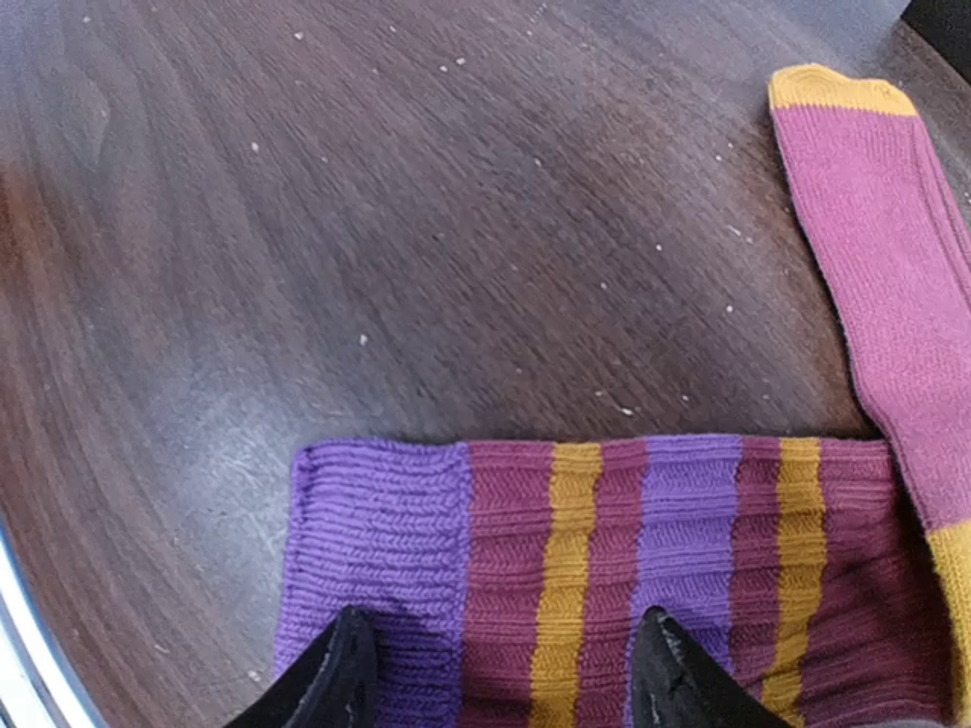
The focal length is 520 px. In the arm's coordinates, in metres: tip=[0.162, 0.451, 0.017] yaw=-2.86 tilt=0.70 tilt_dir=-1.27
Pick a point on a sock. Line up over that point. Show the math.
Sock: pixel (874, 200)
Going straight down, the gripper lands at: (501, 636)
Offset right in the image ≈ 0.099 m
Offset up in the image ≈ 0.095 m
Image right, in the arm's axes = (cos(yaw), sin(yaw)) = (cos(-2.86), sin(-2.86)) = (-0.961, -0.278)
Image up, in the arm's axes = (-sin(yaw), cos(yaw)) = (0.278, -0.961)
Move = offset right · image right + offset up · image up = 0.099 · (-0.961, -0.278) + 0.095 · (0.278, -0.961) = (-0.069, -0.119) m
New position = tip + move = (0.162, 0.451) + (-0.069, -0.119) = (0.093, 0.332) m
Distance to move = √((-0.069)² + (-0.119)²) = 0.138 m
Lined up before the move (within 0.02 m)? 0.138 ≥ 0.02, so no
